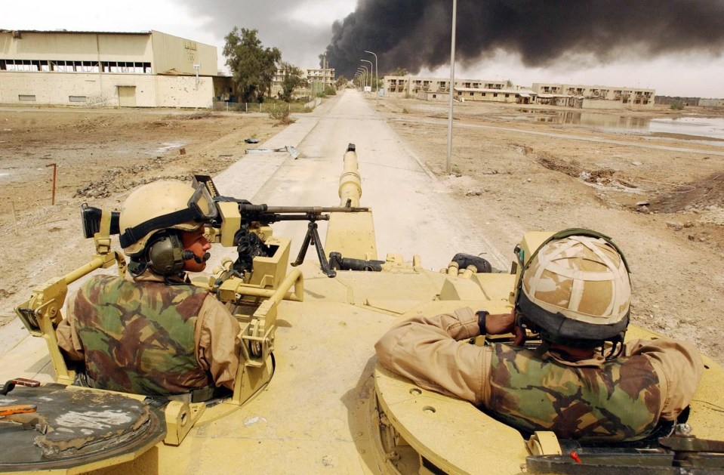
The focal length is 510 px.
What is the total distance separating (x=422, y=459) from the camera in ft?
6.85

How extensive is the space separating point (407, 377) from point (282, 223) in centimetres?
981

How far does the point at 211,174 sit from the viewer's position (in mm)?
17500

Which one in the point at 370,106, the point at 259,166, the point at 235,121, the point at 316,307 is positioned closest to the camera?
the point at 316,307

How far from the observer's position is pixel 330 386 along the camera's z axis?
9.39 ft

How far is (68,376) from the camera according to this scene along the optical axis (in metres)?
2.66

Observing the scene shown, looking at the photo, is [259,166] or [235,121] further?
[235,121]

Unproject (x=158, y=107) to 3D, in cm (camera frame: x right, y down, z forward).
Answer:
(-1991, -1273, 4988)

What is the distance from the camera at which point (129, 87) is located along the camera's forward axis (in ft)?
161

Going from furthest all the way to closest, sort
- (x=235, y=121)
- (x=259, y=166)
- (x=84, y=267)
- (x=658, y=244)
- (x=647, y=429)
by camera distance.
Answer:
1. (x=235, y=121)
2. (x=259, y=166)
3. (x=658, y=244)
4. (x=84, y=267)
5. (x=647, y=429)

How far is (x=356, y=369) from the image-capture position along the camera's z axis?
301cm

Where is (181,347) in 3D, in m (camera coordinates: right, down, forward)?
(-0.82, 0.50, 2.32)

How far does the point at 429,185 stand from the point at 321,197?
13.7 feet

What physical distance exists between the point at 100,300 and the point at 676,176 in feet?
75.0

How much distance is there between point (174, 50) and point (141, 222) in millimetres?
58670

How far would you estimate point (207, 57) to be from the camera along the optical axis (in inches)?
2574

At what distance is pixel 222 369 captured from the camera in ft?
8.12

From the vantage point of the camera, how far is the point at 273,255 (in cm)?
402

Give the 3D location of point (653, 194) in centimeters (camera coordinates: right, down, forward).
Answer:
(996, -147, 1739)

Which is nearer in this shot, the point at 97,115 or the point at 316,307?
the point at 316,307

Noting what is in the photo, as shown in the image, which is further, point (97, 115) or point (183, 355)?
point (97, 115)

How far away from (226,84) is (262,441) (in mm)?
58533

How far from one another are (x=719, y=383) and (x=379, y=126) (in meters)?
34.6
